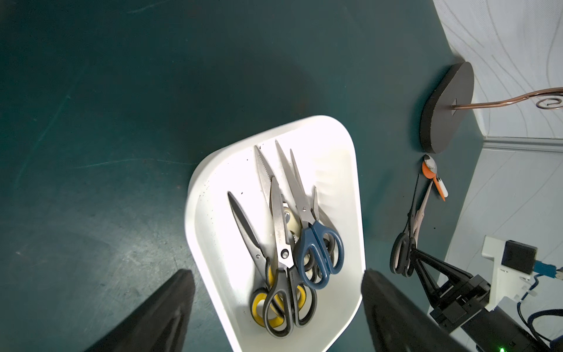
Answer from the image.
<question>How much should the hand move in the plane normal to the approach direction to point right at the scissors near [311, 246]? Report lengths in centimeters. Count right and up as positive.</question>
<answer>(3.7, -8.5)</answer>
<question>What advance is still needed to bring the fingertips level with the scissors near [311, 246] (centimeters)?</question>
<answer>10.3</answer>
